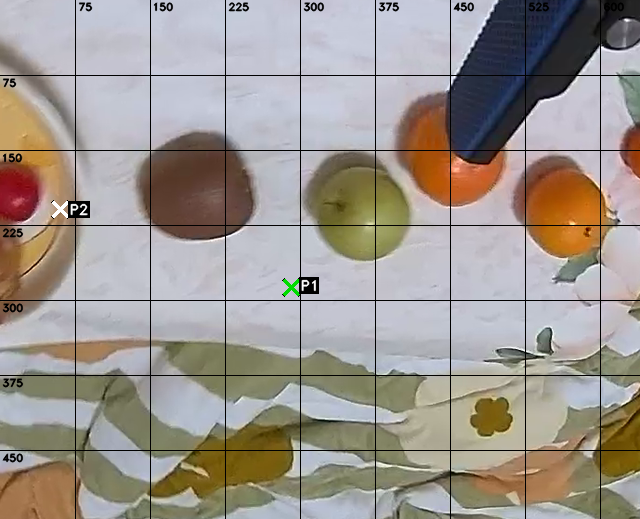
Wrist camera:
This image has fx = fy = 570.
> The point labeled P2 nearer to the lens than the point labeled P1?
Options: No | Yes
Yes
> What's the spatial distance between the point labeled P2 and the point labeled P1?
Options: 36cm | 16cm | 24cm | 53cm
16cm
